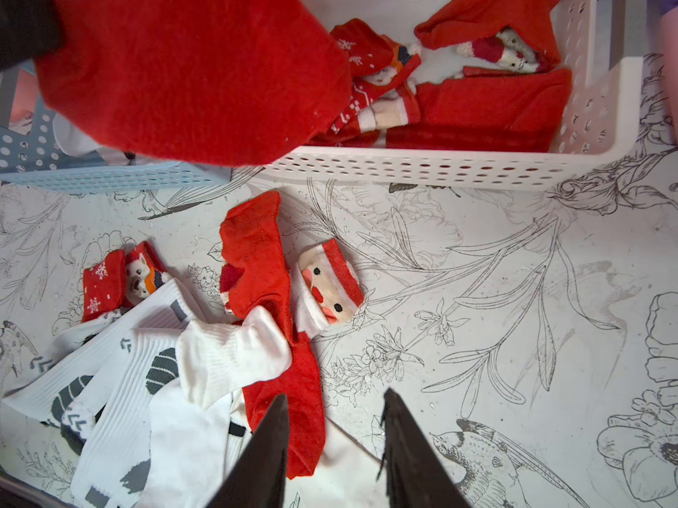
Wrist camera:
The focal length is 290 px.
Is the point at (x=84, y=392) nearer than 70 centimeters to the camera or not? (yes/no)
Yes.
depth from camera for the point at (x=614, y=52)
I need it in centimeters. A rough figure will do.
Around 18 centimeters.
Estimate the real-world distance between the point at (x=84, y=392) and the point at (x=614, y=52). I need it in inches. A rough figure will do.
They're about 21 inches apart.
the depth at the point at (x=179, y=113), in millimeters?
108 millimeters, roughly.
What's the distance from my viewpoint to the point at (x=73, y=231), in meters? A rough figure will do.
The point at (x=73, y=231) sits about 0.39 meters away.
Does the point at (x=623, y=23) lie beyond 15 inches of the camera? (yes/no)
No.
